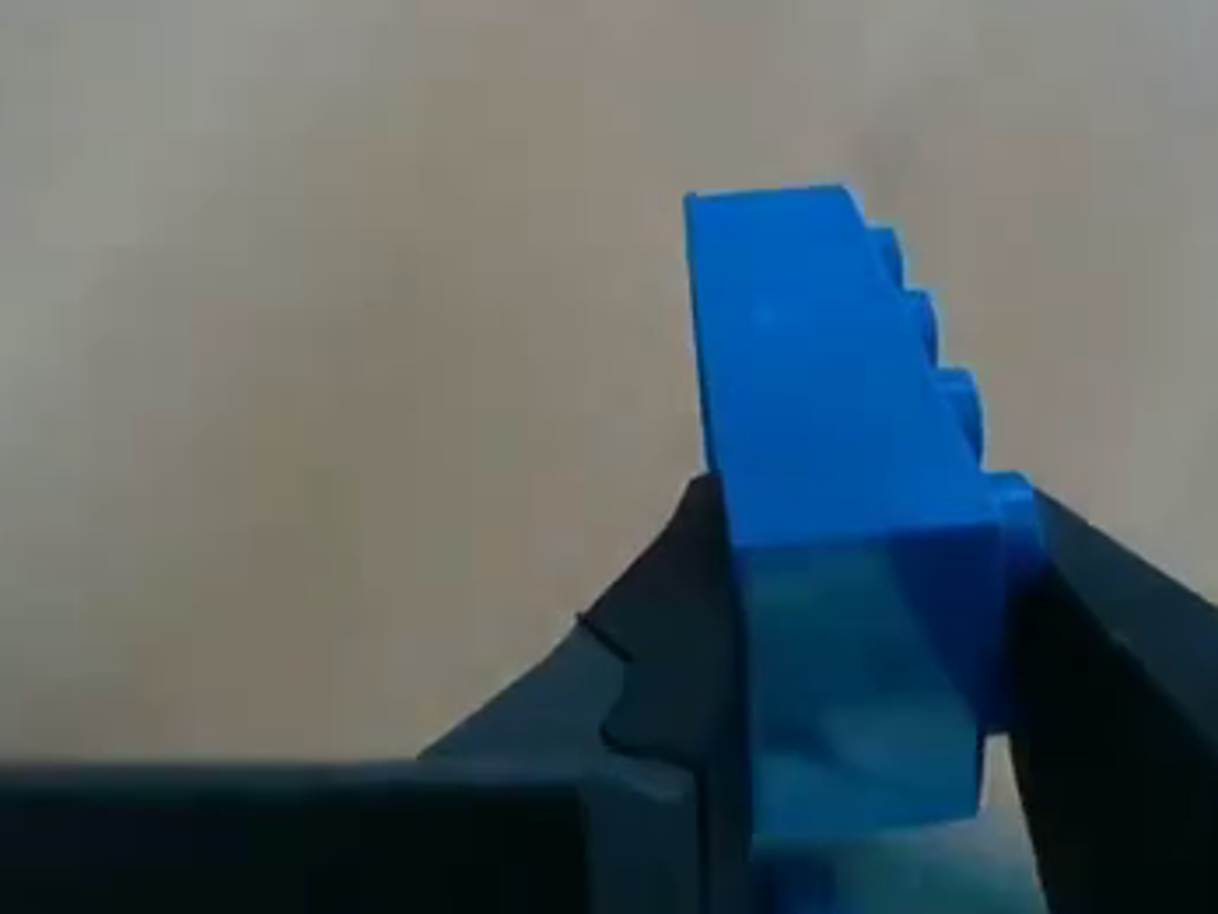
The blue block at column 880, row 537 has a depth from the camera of 7.8 centimetres.
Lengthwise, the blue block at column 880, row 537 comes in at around 6.2 centimetres.
